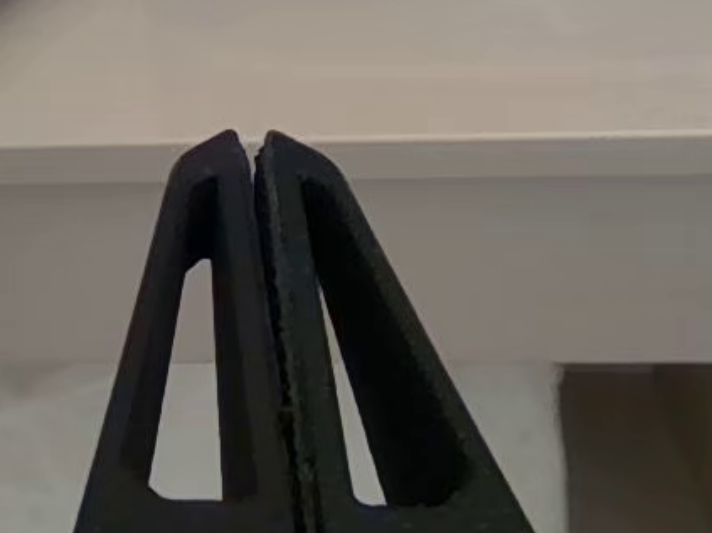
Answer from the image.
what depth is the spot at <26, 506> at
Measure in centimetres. Approx. 56.9 centimetres
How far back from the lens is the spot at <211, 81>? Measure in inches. Approx. 12.9 inches
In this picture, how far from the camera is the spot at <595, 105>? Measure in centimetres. Approx. 32.8 centimetres
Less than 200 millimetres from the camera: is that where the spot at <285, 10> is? Nope
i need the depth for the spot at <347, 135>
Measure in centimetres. Approx. 31.2 centimetres
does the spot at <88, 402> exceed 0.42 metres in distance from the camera Yep
